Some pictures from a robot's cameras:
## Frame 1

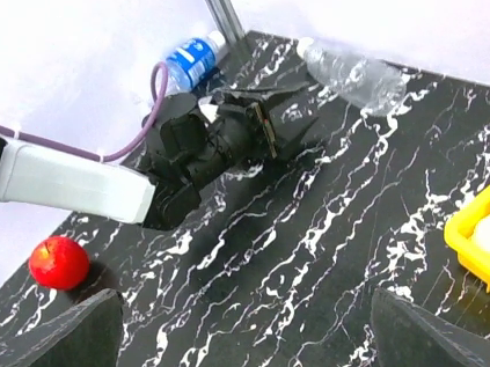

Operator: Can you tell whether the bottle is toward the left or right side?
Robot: right
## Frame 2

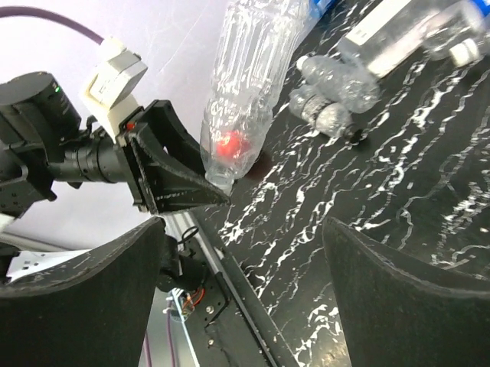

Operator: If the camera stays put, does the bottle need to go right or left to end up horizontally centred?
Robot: left
